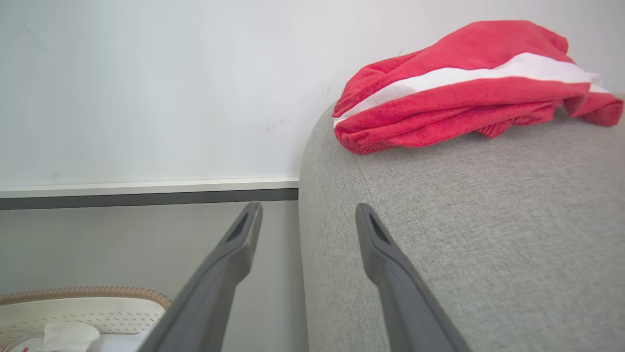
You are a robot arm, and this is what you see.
Query: Relative to the seat at (x=489, y=219), how far back does pixel (x=277, y=258) sit?
Result: 0.369 m
Query: What is the depth value of pixel (x=91, y=323)?
Result: 0.313 m
Query: Estimate depth: the dark baseboard at (x=147, y=197).
Result: 0.573 m
Query: what is distance of pixel (x=323, y=29) to the camera
Result: 0.378 m
Query: How big is the depth gap between pixel (x=269, y=271) and pixel (x=459, y=147)?
Result: 0.300 m
Query: Which sits closer to the camera, pixel (x=366, y=339) or pixel (x=221, y=162), in this frame?
Result: Pixel (x=366, y=339)
